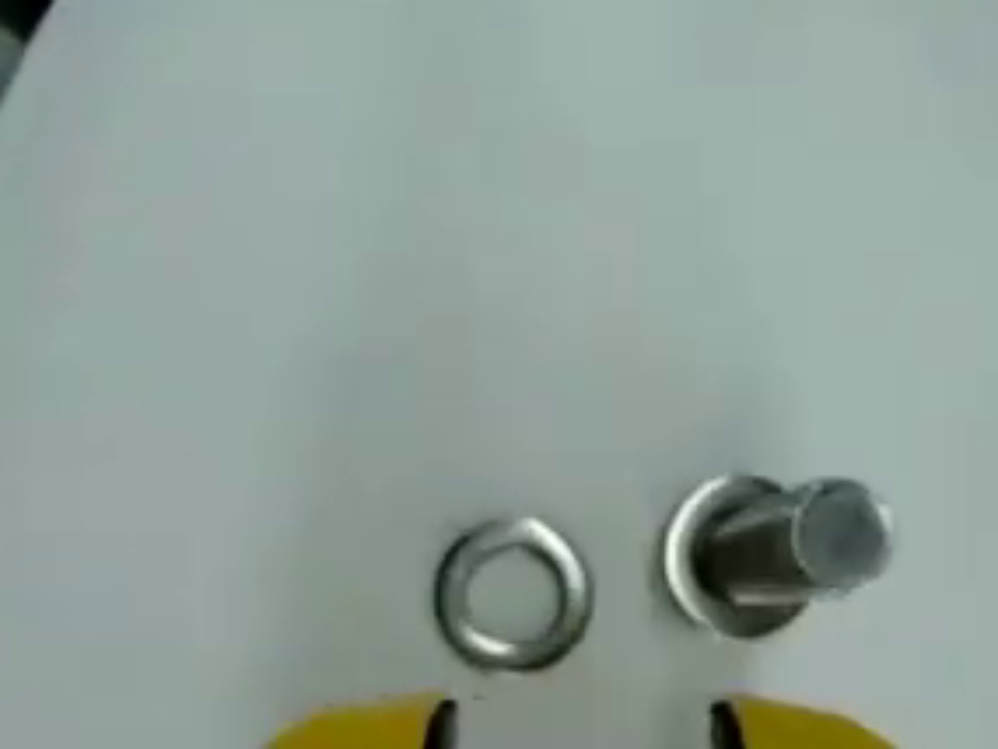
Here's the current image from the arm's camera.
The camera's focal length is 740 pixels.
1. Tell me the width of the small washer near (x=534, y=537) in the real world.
Roughly 35 millimetres.
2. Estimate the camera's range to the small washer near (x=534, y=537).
It's about 166 millimetres away.
